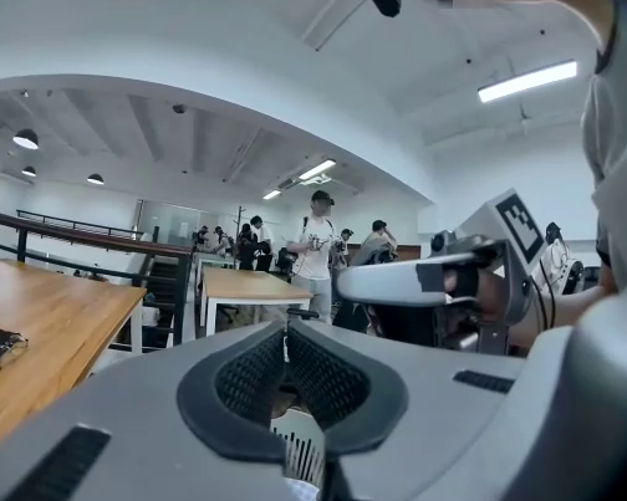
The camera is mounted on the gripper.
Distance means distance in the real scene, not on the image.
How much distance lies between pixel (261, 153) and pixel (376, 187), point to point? 123 in
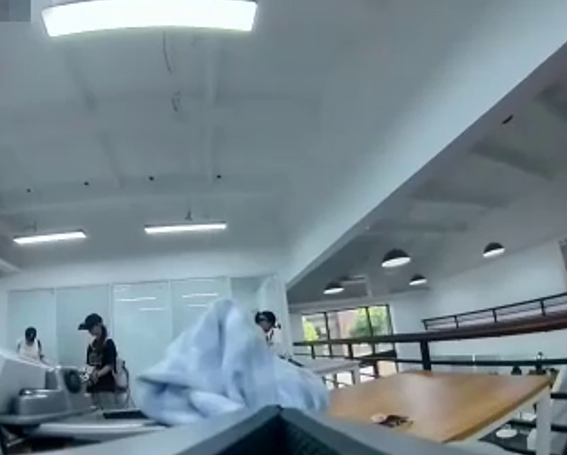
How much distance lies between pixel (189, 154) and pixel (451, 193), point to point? 206 in
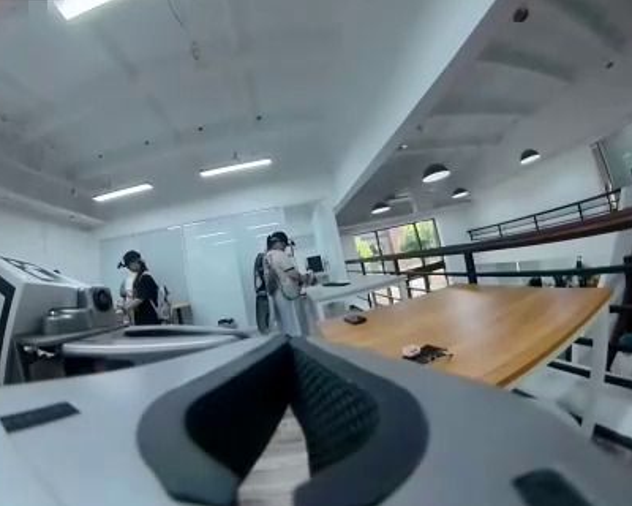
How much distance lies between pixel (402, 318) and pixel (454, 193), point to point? 242 in
